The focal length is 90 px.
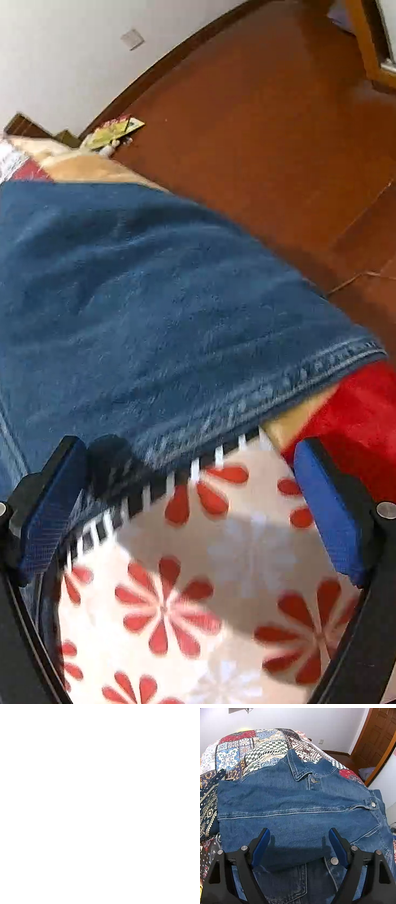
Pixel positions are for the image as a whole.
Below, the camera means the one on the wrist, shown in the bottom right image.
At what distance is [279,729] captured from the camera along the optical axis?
45.2 cm

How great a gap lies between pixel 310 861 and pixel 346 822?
0.125 metres

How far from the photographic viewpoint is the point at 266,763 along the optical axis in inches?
10.09

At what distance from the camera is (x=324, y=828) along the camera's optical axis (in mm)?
176

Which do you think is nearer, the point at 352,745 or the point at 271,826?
the point at 271,826

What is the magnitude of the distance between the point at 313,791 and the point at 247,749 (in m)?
0.421

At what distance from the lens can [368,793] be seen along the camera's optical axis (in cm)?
27.4

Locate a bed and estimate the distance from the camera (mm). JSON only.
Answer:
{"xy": [250, 745], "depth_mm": 369}

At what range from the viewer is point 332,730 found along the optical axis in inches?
45.42

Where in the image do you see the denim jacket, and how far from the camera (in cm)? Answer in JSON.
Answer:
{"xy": [293, 804], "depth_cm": 20.0}

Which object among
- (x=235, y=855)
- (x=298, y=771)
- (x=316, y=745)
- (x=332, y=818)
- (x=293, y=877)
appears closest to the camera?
(x=235, y=855)

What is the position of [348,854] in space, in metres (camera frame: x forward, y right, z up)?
(0.062, 0.042, -0.041)

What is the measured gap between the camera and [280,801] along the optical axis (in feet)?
0.650

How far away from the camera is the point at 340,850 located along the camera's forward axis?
2.88 inches

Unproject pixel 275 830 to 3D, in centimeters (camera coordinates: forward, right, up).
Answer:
(16.1, -4.0, -4.5)

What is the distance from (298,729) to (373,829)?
1489 millimetres

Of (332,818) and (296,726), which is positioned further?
(296,726)

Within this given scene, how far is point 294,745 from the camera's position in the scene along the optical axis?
409mm

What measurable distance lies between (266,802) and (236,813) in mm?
72

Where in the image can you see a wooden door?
(379, 737)
